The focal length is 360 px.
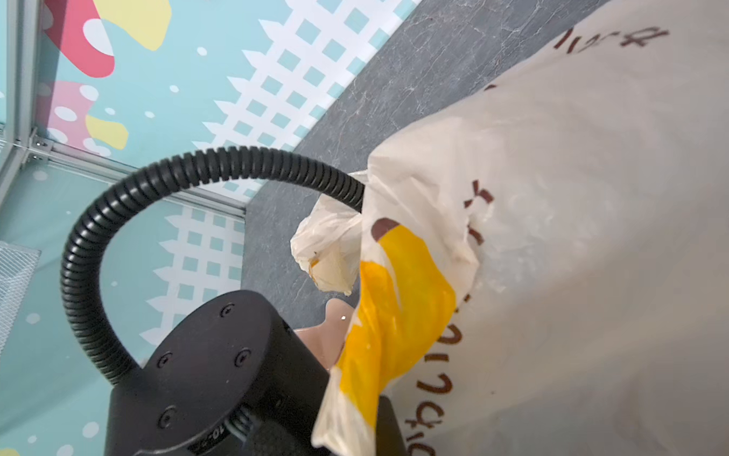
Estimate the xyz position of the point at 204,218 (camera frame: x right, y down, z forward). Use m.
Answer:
(-0.378, -0.024, 0.864)

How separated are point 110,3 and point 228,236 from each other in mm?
492

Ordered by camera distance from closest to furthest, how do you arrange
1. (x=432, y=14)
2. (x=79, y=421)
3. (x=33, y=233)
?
(x=432, y=14) → (x=79, y=421) → (x=33, y=233)

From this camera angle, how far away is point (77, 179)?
0.721m

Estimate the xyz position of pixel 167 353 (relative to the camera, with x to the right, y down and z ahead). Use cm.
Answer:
(-7.5, 4.4, 14.0)

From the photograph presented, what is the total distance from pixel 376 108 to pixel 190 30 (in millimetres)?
307

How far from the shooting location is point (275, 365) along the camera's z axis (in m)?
0.122

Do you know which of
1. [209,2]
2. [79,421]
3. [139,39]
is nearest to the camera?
[209,2]

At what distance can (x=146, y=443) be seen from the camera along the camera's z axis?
0.368 feet

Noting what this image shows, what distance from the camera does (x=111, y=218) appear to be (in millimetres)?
107

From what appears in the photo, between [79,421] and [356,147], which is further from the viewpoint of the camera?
[79,421]

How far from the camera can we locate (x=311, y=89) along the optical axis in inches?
25.55

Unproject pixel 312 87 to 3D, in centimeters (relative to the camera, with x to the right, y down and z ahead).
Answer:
(-9.4, -23.8, 64.6)

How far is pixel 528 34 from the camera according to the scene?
13.43 inches

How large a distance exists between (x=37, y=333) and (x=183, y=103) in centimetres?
42.6

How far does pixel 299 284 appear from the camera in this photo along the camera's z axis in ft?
1.870

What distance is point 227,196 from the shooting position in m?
0.881

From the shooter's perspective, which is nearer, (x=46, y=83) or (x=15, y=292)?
(x=15, y=292)

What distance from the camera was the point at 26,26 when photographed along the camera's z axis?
19.56 inches

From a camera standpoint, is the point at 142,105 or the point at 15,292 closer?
the point at 15,292

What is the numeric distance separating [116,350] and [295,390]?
2.61 inches

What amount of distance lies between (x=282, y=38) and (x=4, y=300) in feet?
1.751

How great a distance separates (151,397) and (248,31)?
0.556m
